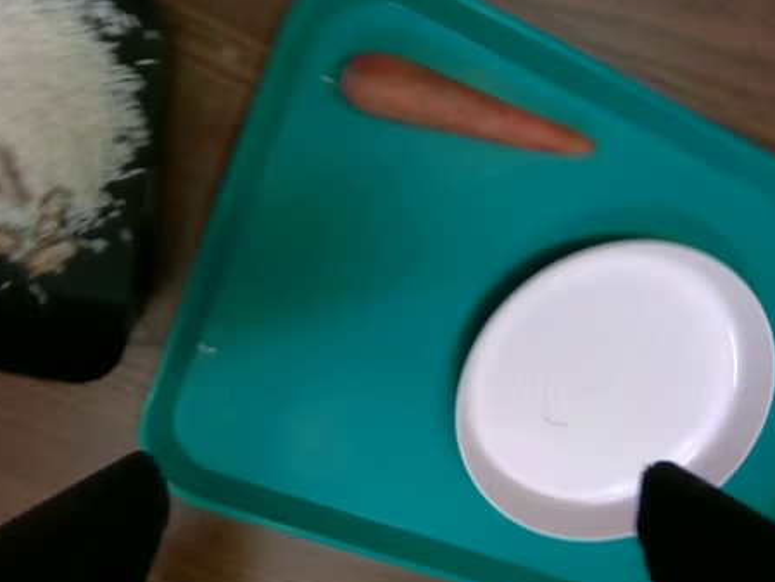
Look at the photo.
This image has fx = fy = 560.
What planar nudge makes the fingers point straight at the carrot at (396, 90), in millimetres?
Left by 4 mm, then up by 39 mm
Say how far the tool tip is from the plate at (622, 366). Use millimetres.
269 mm
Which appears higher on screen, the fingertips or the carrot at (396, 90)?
The carrot at (396, 90)
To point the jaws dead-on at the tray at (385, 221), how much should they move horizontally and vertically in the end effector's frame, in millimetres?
Left by 10 mm, then down by 28 mm
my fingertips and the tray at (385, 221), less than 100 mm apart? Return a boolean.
False
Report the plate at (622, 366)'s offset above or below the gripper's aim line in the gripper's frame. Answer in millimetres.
Down by 117 mm
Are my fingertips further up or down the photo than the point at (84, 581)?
Up
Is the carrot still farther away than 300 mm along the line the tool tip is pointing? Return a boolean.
False
